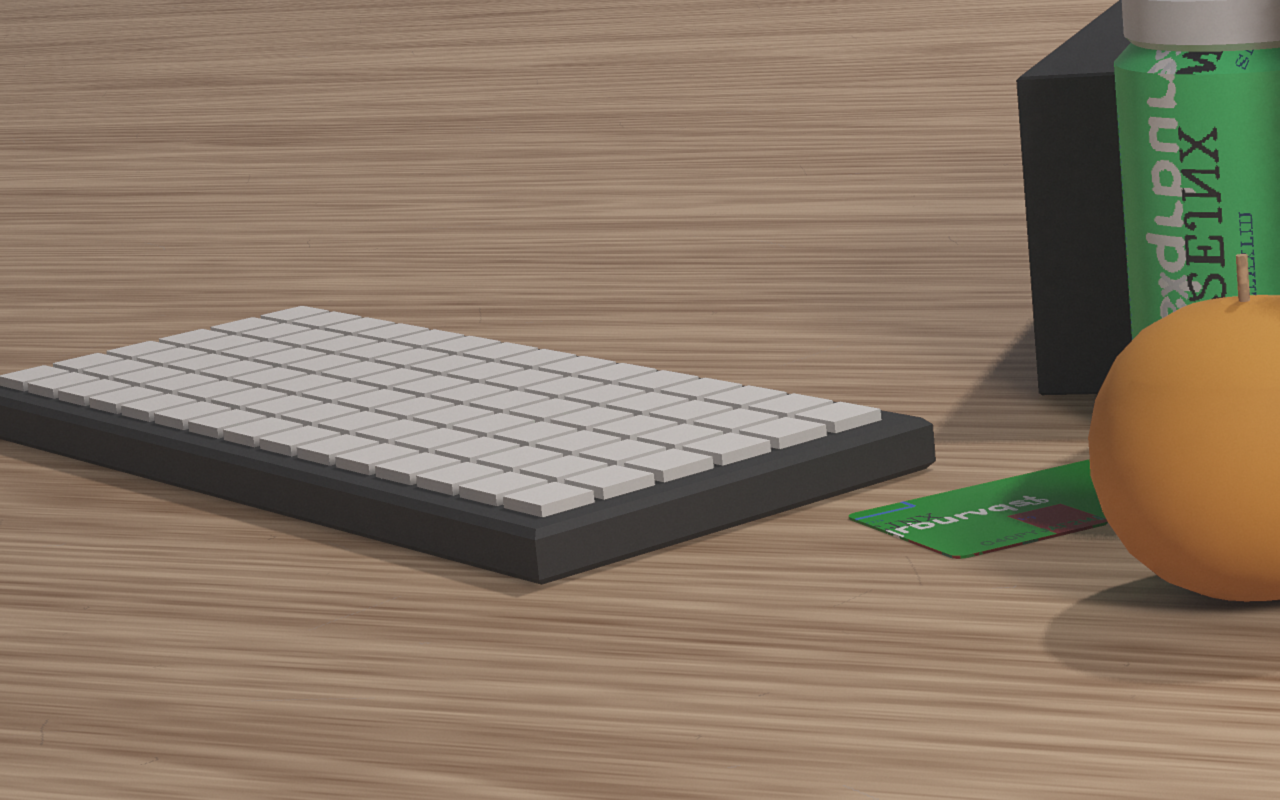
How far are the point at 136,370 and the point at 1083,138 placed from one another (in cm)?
29.9

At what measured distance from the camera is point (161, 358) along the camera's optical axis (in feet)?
3.473

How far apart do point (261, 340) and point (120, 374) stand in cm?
5.3

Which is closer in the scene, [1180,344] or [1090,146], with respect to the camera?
[1180,344]

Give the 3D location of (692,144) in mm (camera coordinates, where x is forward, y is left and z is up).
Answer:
(1494, -23, 111)

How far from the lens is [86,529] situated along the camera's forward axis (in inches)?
36.49

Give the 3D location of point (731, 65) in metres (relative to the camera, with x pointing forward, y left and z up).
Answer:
(1.740, -0.046, 0.169)

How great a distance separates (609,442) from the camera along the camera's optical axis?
89.6cm

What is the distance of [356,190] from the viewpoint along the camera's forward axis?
1.459 m

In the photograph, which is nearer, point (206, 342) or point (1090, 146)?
point (1090, 146)

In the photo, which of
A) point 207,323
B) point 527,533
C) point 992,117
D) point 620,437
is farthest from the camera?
point 992,117

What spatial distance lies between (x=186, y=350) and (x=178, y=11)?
49.20 inches

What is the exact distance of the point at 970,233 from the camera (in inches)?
48.27

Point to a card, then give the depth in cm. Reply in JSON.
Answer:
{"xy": [994, 513], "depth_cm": 85.1}

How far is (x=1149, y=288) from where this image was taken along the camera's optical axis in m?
0.890

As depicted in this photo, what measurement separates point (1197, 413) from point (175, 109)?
1121 millimetres

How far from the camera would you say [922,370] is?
1018 mm

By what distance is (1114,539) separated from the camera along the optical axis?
0.821 meters
